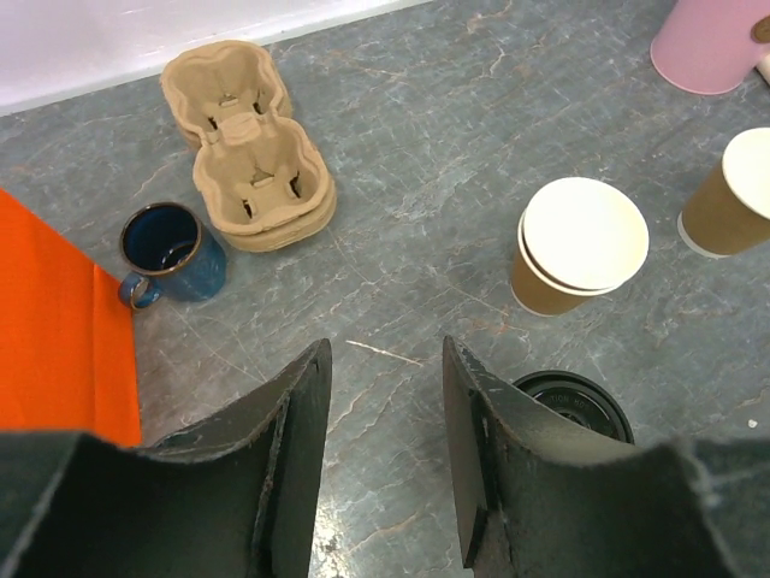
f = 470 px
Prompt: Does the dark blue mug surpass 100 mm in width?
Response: no

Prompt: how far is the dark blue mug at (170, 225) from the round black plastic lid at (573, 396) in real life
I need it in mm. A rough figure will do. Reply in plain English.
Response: Best guess: 332 mm.

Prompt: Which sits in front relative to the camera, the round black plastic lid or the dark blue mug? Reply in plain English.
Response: Looks like the round black plastic lid.

